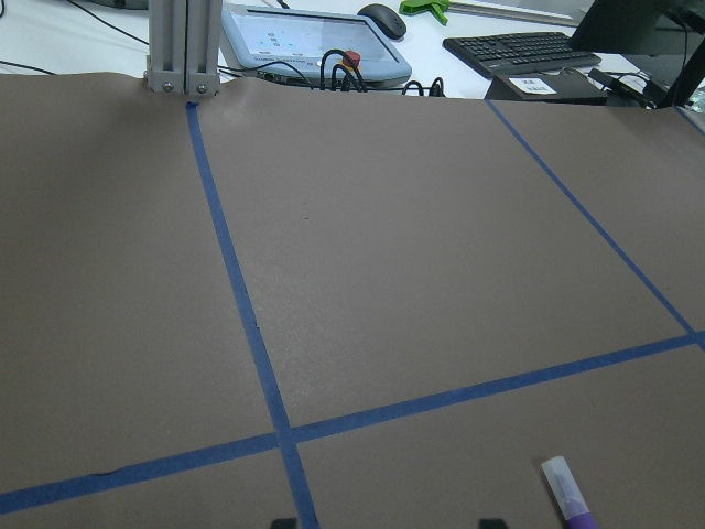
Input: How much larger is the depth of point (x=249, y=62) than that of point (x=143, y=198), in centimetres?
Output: The depth gap between point (x=143, y=198) and the farther point (x=249, y=62) is 35.7 centimeters.
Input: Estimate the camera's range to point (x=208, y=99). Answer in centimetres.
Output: The distance from the camera to point (x=208, y=99) is 52.5 centimeters.
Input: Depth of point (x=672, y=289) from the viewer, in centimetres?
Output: The distance between the lens and point (x=672, y=289) is 51.2 centimeters.
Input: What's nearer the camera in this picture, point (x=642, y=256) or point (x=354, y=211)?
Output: Of point (x=642, y=256) and point (x=354, y=211), the camera is closer to point (x=354, y=211).
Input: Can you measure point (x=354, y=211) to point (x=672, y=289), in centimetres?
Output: The distance from point (x=354, y=211) to point (x=672, y=289) is 33.1 centimeters.
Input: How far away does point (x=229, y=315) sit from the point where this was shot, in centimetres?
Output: Relative to the camera, point (x=229, y=315) sits at a depth of 35.6 centimeters.
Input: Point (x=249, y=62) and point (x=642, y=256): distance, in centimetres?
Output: Measured point to point, point (x=249, y=62) and point (x=642, y=256) are 59.2 centimeters apart.
